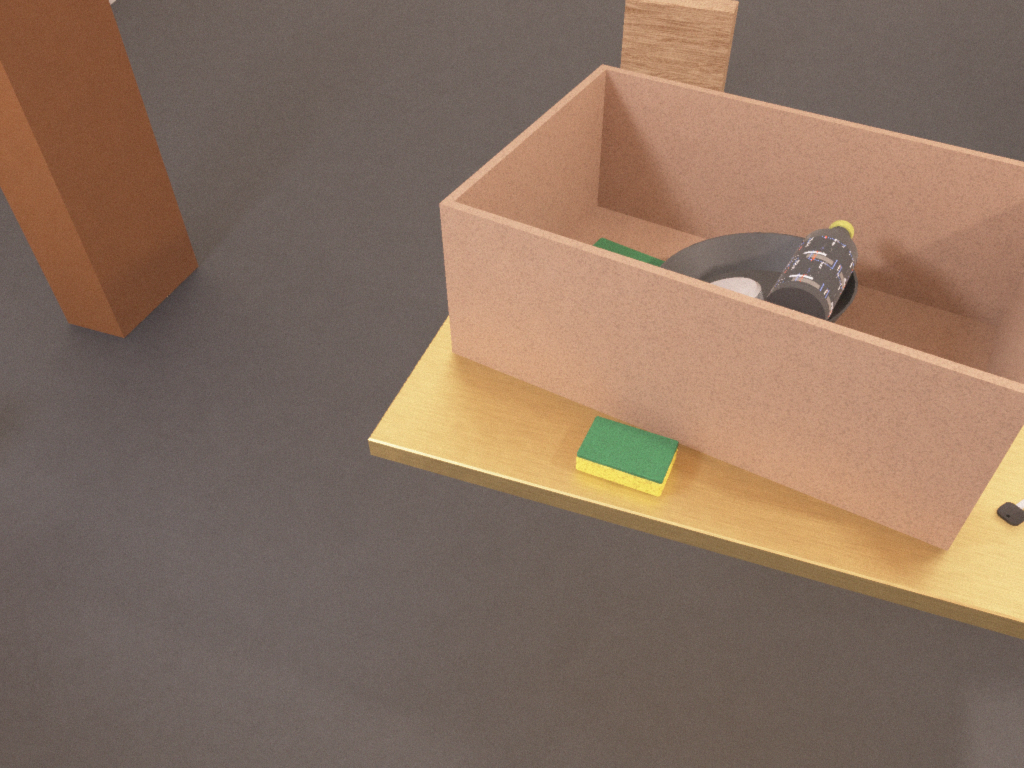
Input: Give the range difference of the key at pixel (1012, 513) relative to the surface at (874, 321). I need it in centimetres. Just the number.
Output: -22.2
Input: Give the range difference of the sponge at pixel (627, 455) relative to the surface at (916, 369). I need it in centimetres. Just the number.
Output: 17.1
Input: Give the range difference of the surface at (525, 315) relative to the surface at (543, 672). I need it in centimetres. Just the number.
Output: -47.9
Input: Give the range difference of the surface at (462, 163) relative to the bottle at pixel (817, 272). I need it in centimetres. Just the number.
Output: 174.0
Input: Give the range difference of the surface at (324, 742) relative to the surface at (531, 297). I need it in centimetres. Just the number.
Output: 42.3
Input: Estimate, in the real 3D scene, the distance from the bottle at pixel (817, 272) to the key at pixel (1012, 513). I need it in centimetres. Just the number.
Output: 32.1
